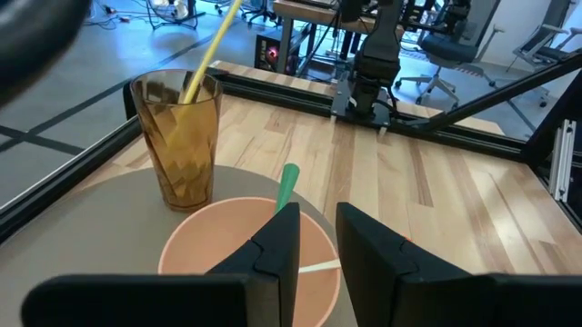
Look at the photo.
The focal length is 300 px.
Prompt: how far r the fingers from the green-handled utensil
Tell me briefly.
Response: 0.194 m in a straight line.

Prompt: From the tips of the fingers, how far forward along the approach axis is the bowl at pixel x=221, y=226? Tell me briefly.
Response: Around 0.162 m to go.

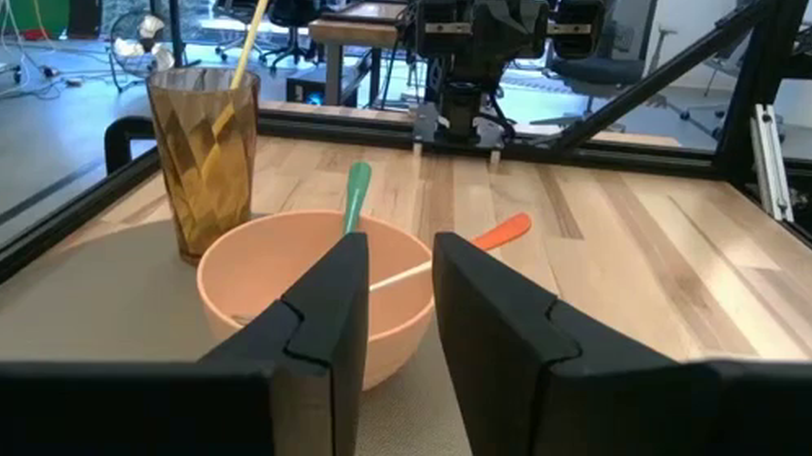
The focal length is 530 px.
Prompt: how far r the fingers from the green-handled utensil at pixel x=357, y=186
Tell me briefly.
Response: 0.287 m in a straight line.

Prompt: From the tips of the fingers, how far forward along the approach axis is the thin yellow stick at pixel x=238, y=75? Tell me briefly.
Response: Around 0.331 m to go.

